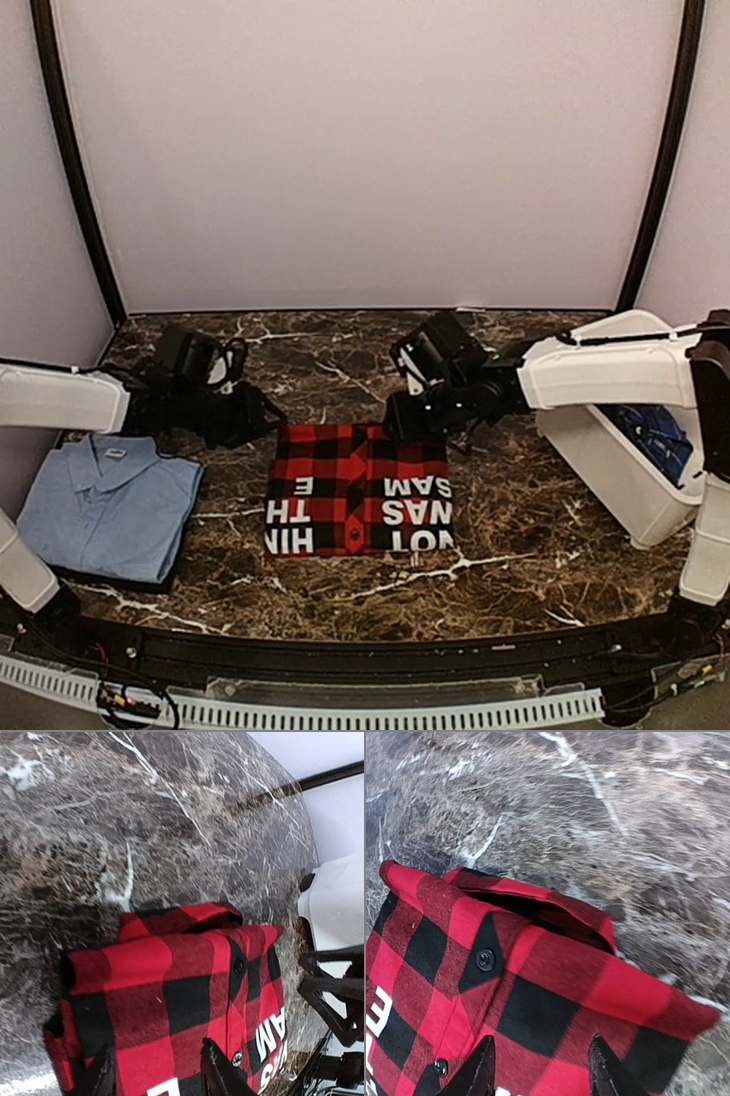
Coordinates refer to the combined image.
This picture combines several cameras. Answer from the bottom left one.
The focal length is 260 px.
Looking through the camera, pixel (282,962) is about 37.7 centimetres away.
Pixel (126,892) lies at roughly 18.6 centimetres from the camera.
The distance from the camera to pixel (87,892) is 16.4 centimetres.
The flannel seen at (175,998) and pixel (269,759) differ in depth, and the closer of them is the flannel seen at (175,998).
